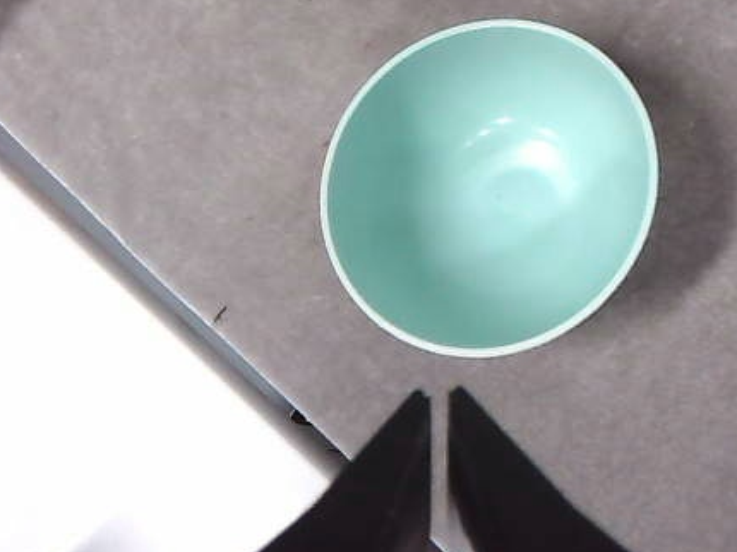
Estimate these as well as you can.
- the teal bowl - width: 0.124 meters.
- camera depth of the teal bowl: 0.324 meters.
